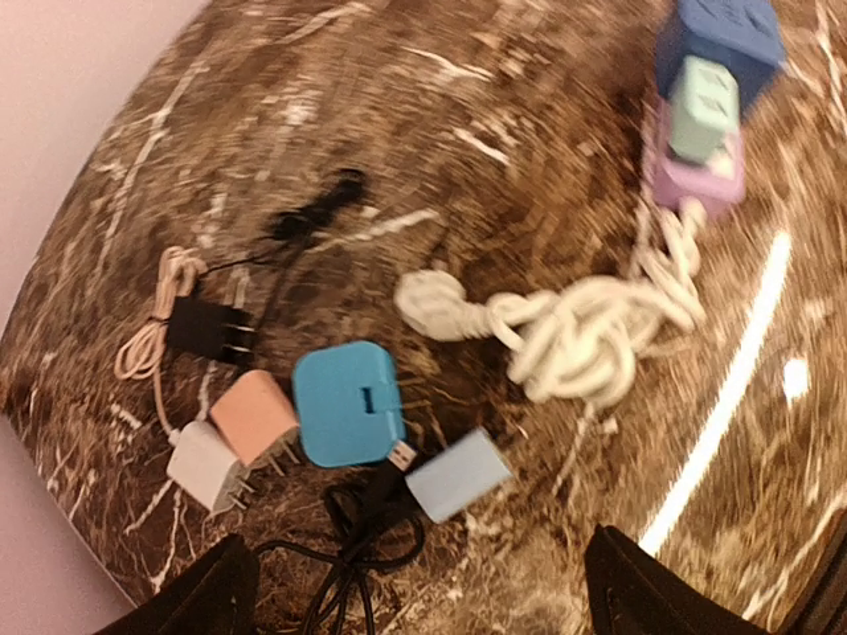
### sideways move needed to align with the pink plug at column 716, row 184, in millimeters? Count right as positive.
160

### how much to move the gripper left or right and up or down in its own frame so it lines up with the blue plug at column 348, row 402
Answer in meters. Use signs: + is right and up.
(-0.037, -0.051)

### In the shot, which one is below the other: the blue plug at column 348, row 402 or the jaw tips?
the jaw tips

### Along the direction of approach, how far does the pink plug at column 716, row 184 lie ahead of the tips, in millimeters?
149

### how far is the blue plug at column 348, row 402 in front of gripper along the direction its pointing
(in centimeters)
13.8

